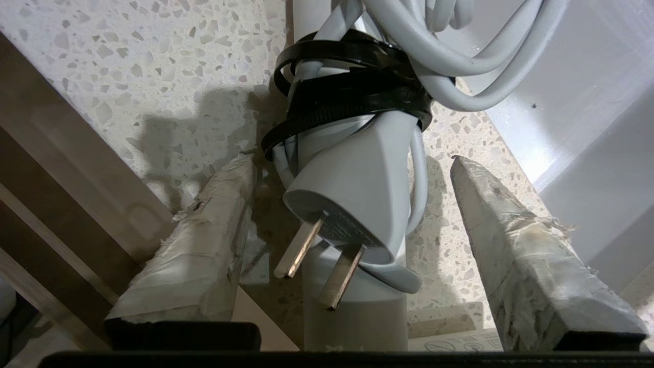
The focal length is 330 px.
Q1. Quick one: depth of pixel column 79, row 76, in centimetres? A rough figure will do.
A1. I'd estimate 12 cm.

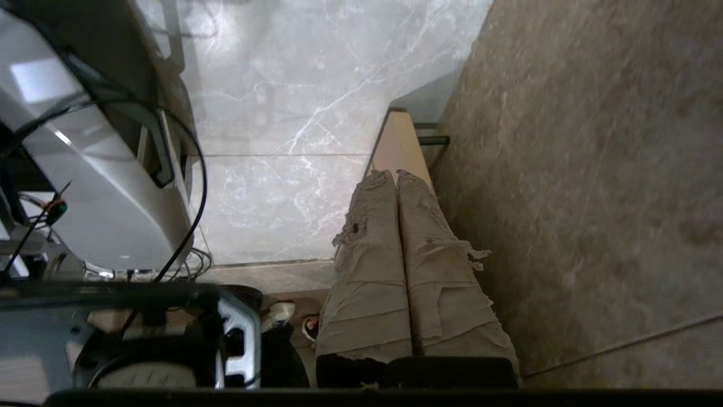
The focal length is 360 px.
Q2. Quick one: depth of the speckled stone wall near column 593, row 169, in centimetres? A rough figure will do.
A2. I'd estimate 41 cm.

